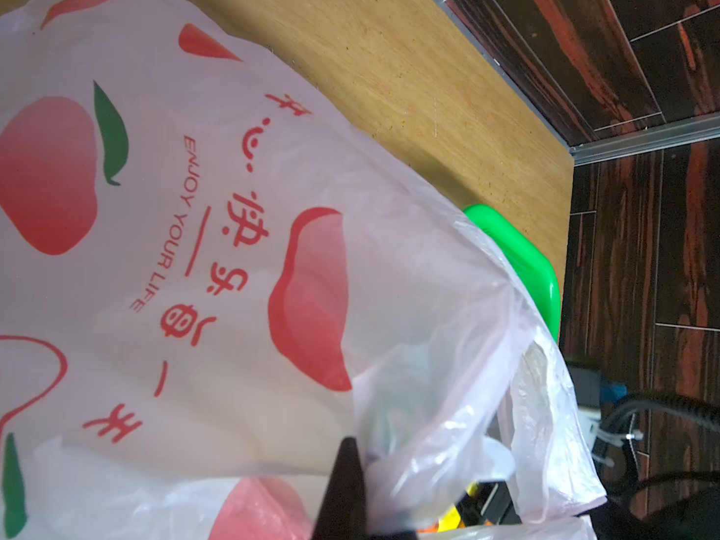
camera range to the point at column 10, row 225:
6 in
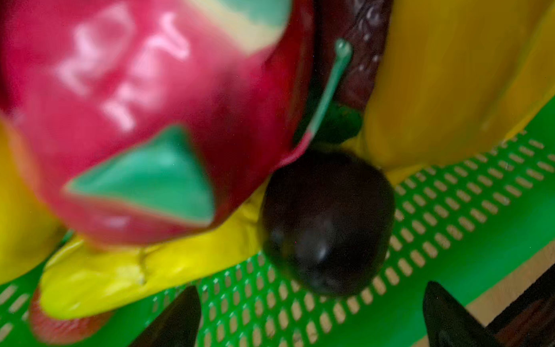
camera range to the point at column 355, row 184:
4 in
